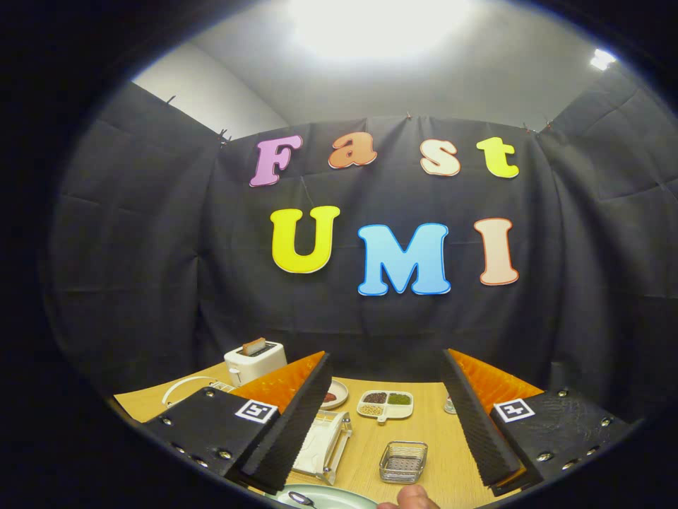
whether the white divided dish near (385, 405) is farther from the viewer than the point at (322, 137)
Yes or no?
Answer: No.
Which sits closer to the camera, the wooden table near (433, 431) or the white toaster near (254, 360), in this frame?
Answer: The wooden table.
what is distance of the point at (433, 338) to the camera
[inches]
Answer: 29.4 in.
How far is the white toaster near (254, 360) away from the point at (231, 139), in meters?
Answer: 1.354 m.
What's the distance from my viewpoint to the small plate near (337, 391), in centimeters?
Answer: 61.4 cm.
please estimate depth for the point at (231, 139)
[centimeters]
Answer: 115.1 cm.
